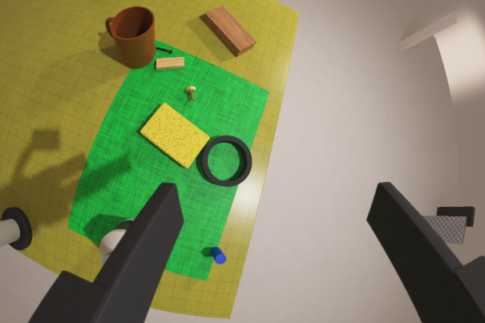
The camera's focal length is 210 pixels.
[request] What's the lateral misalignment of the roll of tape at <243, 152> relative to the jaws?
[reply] Left by 3.9 centimeters.
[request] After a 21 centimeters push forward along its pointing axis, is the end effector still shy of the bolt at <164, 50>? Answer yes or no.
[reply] Yes.
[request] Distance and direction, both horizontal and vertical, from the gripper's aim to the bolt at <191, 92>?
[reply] Left by 14.1 centimeters / up by 1.5 centimeters.
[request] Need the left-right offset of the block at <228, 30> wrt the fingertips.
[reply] Left by 7.7 centimeters.
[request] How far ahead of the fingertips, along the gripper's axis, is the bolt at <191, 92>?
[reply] 32.6 centimeters.
